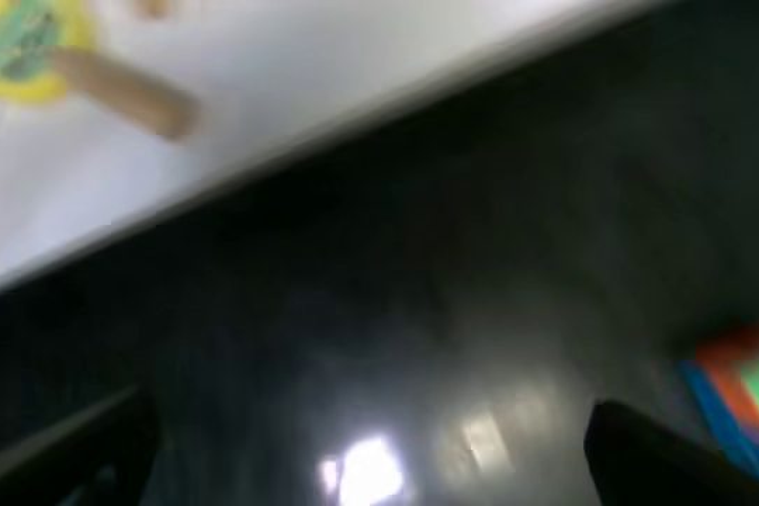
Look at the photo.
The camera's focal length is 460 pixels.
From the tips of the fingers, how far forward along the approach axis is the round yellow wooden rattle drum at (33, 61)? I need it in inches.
5 in.
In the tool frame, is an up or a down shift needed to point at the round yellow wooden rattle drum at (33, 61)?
Up.
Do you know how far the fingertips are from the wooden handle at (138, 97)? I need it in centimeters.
15 cm.
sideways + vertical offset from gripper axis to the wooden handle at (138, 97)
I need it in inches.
Left 4 in, then up 2 in.
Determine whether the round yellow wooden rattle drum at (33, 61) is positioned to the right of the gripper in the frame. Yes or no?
No.
